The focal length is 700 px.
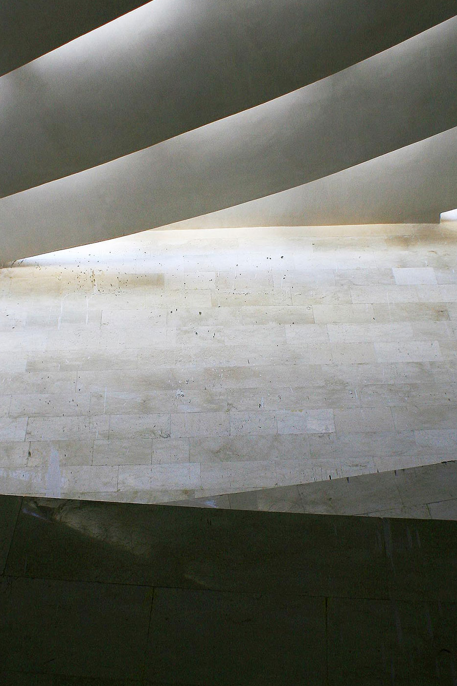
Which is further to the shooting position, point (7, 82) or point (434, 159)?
point (434, 159)

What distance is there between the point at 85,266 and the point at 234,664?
9898 millimetres

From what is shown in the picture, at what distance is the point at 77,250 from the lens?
42.9ft

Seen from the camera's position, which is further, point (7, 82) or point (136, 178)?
point (136, 178)

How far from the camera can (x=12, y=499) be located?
4.51 meters

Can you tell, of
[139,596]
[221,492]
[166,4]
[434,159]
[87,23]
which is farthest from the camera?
[434,159]

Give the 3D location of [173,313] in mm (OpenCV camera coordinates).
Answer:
(-939, -511, 12149)

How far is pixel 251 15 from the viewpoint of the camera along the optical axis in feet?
25.0

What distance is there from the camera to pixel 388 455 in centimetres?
1054

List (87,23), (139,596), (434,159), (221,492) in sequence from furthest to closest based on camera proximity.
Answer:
(434,159), (221,492), (87,23), (139,596)

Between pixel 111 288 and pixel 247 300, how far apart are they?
2.42 m

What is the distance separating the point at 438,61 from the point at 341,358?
15.2ft

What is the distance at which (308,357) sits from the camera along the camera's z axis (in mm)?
11580

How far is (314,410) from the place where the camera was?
36.0 ft

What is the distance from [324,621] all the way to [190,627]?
30.6 inches

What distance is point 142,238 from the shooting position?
1319 centimetres

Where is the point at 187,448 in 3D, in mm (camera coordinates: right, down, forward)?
(-625, 1593, 10601)

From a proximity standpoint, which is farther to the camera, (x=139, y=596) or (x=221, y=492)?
(x=221, y=492)

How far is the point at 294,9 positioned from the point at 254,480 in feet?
20.2

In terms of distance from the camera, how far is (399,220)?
13.2 metres

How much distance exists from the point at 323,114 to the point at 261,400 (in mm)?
4333

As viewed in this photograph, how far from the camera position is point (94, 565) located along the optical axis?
13.9 feet

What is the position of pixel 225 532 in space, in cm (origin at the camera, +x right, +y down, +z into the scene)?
(-2, 119, 437)
